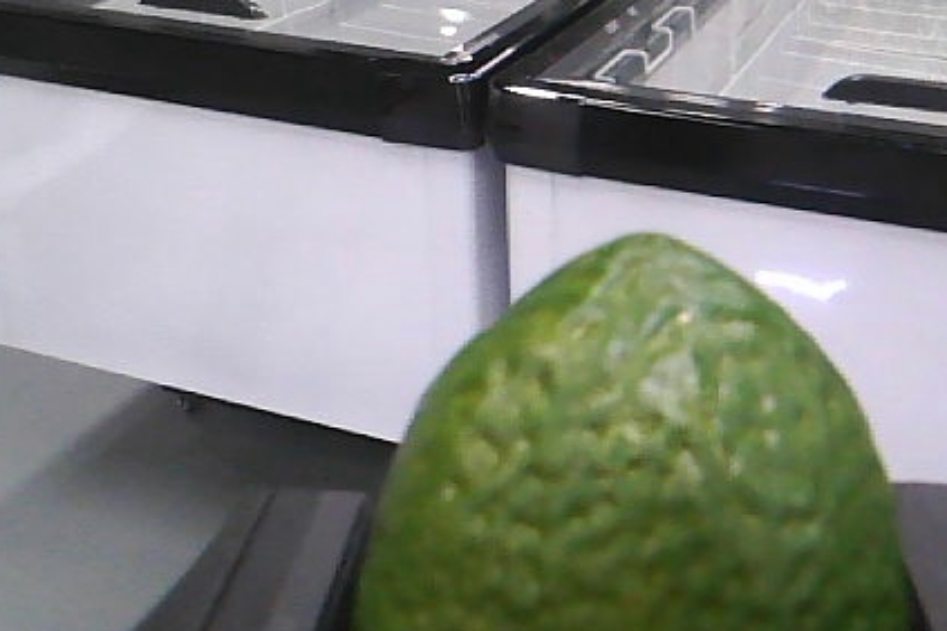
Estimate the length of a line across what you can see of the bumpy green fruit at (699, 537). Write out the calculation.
True size ≈ 4.9 cm
Edges: (370, 537), (898, 537)
Size in pixels = 898 - 370 = 528 px
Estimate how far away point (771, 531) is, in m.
0.093
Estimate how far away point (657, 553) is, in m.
0.090
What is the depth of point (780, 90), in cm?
113.6
